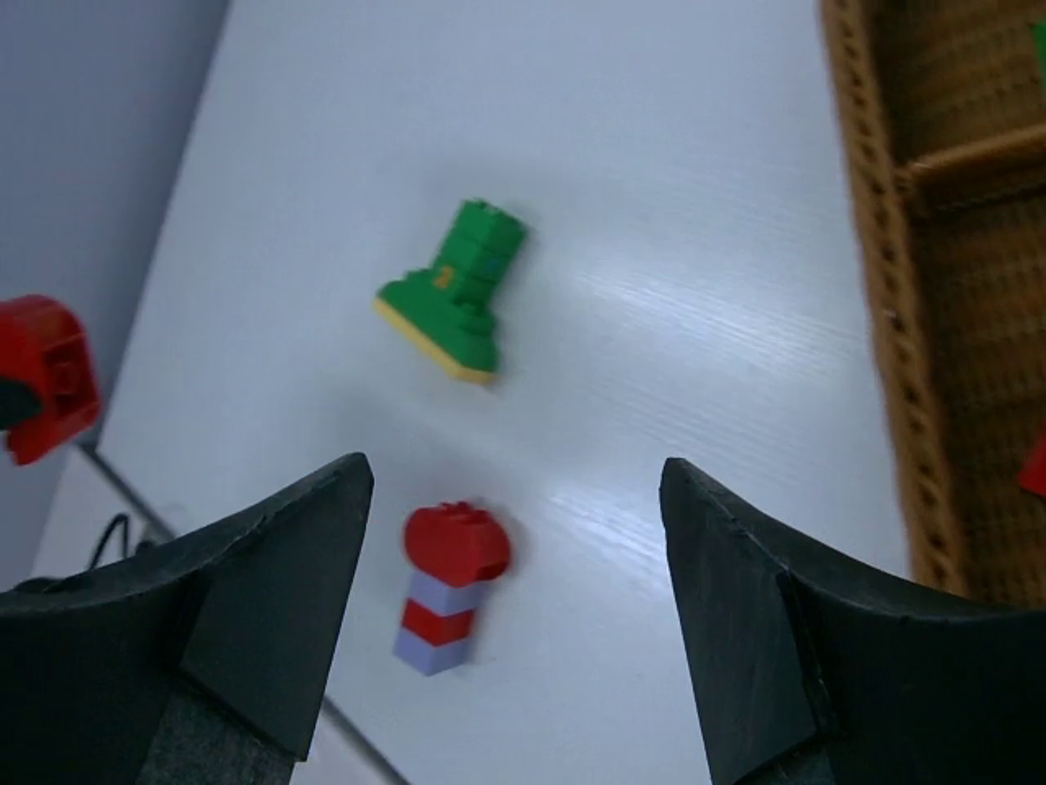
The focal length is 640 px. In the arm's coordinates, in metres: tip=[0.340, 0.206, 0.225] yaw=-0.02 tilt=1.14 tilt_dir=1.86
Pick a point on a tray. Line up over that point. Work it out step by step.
Tray: at (938, 85)
Where the gripper would land: (759, 485)
Gap right in the picture ≈ 0.093 m
Gap up in the picture ≈ 0.178 m
Picture right, in the arm's axes = (cos(yaw), sin(yaw)) = (cos(-0.02), sin(-0.02)) = (1.000, -0.020)
Picture up, in the arm's axes = (-sin(yaw), cos(yaw)) = (0.020, 1.000)
Move = gap right × picture right + gap up × picture up = 0.093 × (1.000, -0.020) + 0.178 × (0.020, 1.000) = (0.097, 0.176) m
New position = tip + move = (0.340, 0.206) + (0.097, 0.176) = (0.437, 0.382) m
Distance to move = √(0.097² + 0.176²) = 0.201 m
Lined up before the move (within 0.02 m)? 0.201 ≥ 0.02, so no
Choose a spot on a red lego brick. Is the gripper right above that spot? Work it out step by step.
Red lego brick: at (433, 628)
Where the gripper would land: (759, 485)
Gap right in the picture ≈ -0.187 m
Gap up in the picture ≈ -0.084 m
Picture right, in the arm's axes = (cos(yaw), sin(yaw)) = (cos(-0.02), sin(-0.02)) = (1.000, -0.020)
Picture up, in the arm's axes = (-sin(yaw), cos(yaw)) = (0.020, 1.000)
Move = gap right × picture right + gap up × picture up = -0.187 × (1.000, -0.020) + (-0.084) × (0.020, 1.000) = (-0.189, -0.080) m
New position = tip + move = (0.340, 0.206) + (-0.189, -0.080) = (0.151, 0.126) m
Distance to move = √((-0.189)² + (-0.080)²) = 0.205 m
Lined up (within 0.02 m)? 0.205 ≥ 0.02, so no
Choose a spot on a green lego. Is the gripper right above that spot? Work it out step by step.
Green lego: at (437, 303)
Where the gripper would land: (759, 485)
Gap right in the picture ≈ -0.183 m
Gap up in the picture ≈ 0.115 m
Picture right, in the arm's axes = (cos(yaw), sin(yaw)) = (cos(-0.02), sin(-0.02)) = (1.000, -0.020)
Picture up, in the arm's axes = (-sin(yaw), cos(yaw)) = (0.020, 1.000)
Move = gap right × picture right + gap up × picture up = -0.183 × (1.000, -0.020) + 0.115 × (0.020, 1.000) = (-0.181, 0.119) m
New position = tip + move = (0.340, 0.206) + (-0.181, 0.119) = (0.159, 0.325) m
Distance to move = √((-0.181)² + 0.119²) = 0.217 m
Lined up (within 0.02 m)? 0.217 ≥ 0.02, so no
